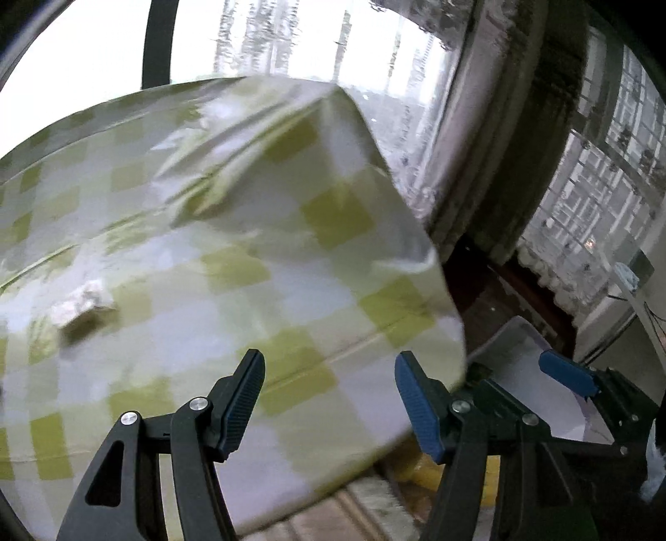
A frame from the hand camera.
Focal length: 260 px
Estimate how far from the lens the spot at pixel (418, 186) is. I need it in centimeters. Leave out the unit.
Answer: 100.4
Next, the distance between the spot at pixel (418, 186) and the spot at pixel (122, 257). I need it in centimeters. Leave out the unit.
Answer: 108.2
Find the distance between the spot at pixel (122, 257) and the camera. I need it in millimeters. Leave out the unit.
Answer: 208
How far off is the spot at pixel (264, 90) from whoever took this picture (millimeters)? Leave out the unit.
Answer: 287
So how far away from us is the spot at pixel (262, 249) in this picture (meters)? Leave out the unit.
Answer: 0.242
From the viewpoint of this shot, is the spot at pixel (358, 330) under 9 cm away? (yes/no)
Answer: no
